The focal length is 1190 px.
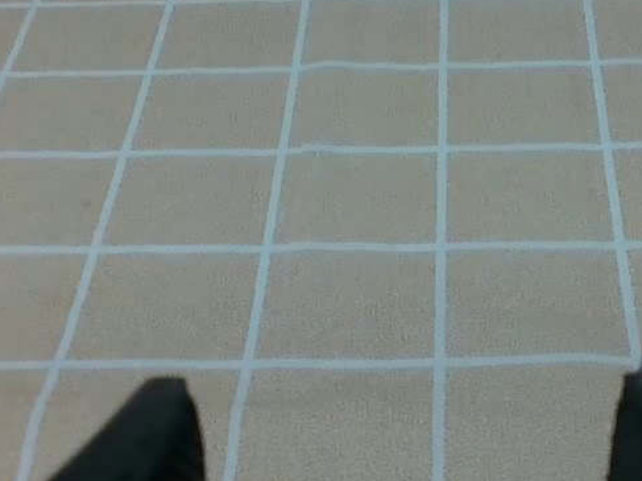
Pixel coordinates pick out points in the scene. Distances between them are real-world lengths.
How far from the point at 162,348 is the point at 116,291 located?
2.5 centimetres

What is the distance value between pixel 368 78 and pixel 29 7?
0.128 metres

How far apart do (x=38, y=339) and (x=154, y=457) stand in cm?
22.2

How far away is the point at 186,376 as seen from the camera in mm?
299

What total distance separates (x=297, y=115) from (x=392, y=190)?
0.045 metres

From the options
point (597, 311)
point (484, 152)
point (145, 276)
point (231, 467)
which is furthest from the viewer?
point (484, 152)

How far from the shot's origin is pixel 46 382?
0.990 feet

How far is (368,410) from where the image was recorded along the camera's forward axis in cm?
28.6

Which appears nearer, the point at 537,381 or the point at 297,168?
the point at 537,381

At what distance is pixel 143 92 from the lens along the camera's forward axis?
0.378 meters

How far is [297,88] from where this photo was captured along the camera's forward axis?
14.67 inches

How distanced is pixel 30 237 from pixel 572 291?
150 millimetres

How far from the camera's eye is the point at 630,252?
0.311 meters

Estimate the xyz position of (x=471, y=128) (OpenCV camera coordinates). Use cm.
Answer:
(4.5, -3.3, 35.1)

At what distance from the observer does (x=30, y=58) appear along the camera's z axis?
0.397 metres

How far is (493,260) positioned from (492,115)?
5.9cm

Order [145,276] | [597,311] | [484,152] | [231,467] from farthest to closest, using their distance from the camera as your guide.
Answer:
[484,152]
[145,276]
[597,311]
[231,467]

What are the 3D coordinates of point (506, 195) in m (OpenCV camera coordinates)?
(0.052, -0.013, 0.330)

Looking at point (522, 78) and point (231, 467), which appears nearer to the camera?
point (231, 467)

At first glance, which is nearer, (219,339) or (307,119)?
(219,339)

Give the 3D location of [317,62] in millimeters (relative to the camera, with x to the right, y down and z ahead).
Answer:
(-1, -57, 380)

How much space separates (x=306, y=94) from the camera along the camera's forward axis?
14.57 inches

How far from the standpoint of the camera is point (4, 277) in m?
0.328
